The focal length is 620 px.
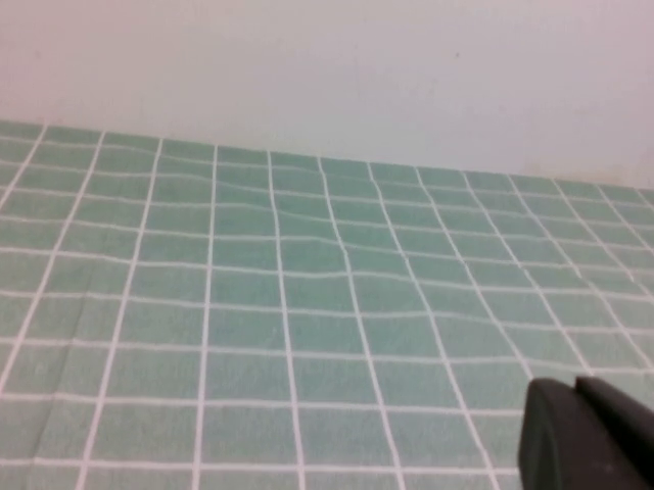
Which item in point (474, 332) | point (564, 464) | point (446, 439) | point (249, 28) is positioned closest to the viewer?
point (564, 464)

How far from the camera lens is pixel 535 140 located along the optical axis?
66.3 cm

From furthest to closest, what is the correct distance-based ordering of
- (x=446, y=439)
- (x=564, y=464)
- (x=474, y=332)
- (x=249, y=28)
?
(x=249, y=28) → (x=474, y=332) → (x=446, y=439) → (x=564, y=464)

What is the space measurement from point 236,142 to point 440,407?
1.174 feet

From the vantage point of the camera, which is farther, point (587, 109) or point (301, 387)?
point (587, 109)

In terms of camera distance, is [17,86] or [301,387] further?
[17,86]

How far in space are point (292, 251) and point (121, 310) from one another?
14.2cm

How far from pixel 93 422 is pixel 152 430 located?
29 millimetres

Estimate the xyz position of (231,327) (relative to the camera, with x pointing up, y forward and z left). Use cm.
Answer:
(-4.7, 38.5, 5.4)

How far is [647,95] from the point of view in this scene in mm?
651

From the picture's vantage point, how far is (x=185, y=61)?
0.561 meters

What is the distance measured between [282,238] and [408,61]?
0.231 meters

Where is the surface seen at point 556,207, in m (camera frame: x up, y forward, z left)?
(0.045, 0.632, -0.242)

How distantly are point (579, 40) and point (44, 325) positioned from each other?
0.540 metres

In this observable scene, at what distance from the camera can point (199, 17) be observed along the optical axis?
1.777ft

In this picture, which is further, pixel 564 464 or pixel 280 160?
pixel 280 160

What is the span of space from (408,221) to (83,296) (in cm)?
28.5

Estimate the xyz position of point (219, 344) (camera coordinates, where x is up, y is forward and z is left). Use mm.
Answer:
(-56, 369, 59)

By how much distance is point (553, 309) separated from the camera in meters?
0.470

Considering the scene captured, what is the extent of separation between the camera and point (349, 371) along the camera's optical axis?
14.59 inches

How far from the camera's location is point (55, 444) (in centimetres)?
29.1

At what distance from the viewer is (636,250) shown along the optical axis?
1.899 feet

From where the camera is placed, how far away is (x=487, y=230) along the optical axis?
1.847 ft
